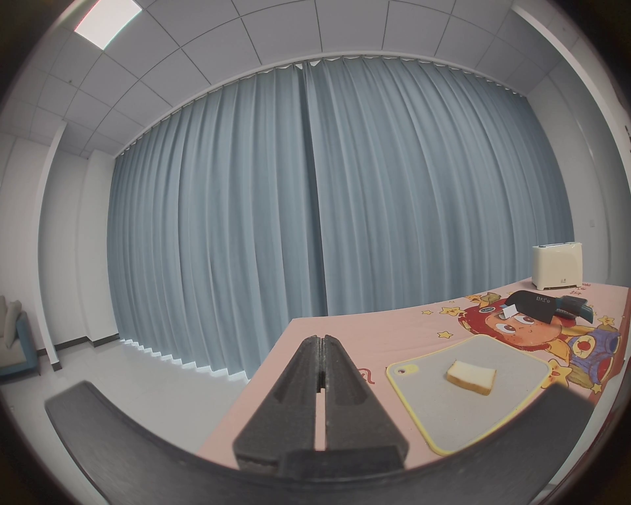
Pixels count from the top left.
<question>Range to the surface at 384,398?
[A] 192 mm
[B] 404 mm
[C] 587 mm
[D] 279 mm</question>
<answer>[A] 192 mm</answer>
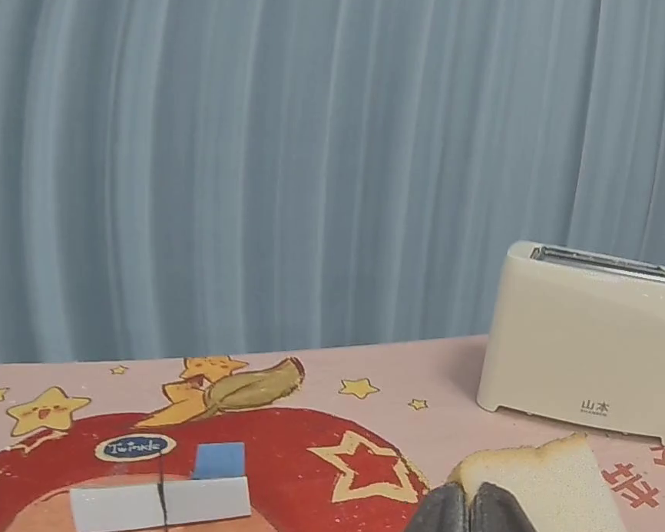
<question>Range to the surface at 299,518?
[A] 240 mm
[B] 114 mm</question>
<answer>[A] 240 mm</answer>
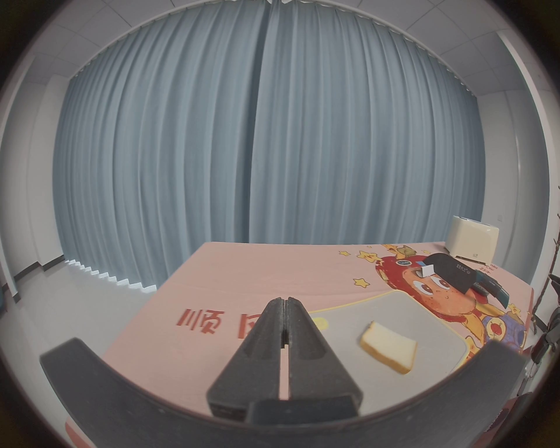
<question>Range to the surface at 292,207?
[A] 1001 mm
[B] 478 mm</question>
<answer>[A] 1001 mm</answer>
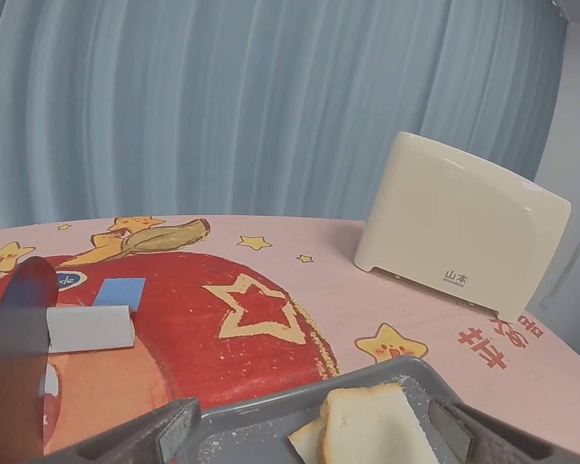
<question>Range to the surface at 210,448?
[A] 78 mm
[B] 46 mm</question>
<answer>[A] 78 mm</answer>
